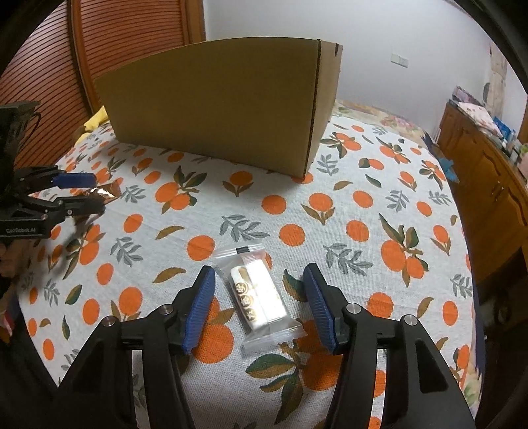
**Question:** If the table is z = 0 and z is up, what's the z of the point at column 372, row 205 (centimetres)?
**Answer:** Approximately 0.0 centimetres.

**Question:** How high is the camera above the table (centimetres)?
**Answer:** Approximately 12.0 centimetres.

